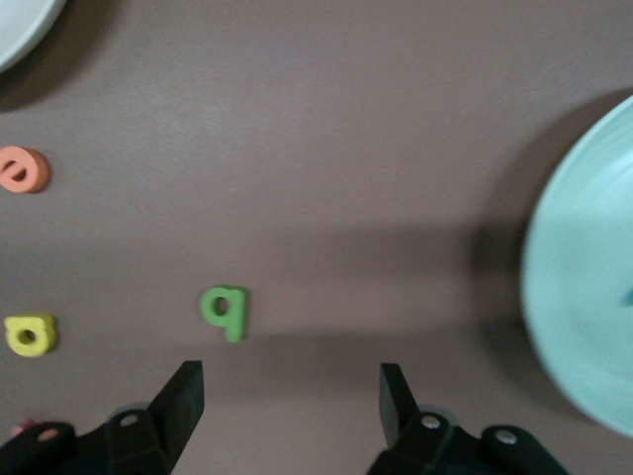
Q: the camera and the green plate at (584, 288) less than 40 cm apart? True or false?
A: true
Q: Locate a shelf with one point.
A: I can't see the shelf here.
